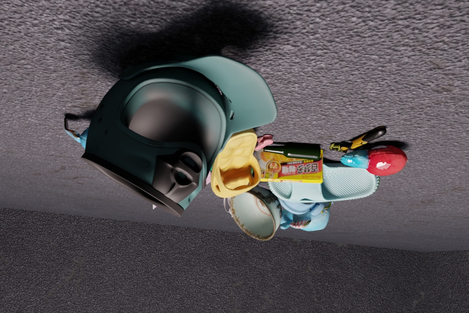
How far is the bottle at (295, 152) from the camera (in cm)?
87.9
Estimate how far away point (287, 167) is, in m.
0.904
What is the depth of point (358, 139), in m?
0.791
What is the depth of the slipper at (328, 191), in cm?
98.5
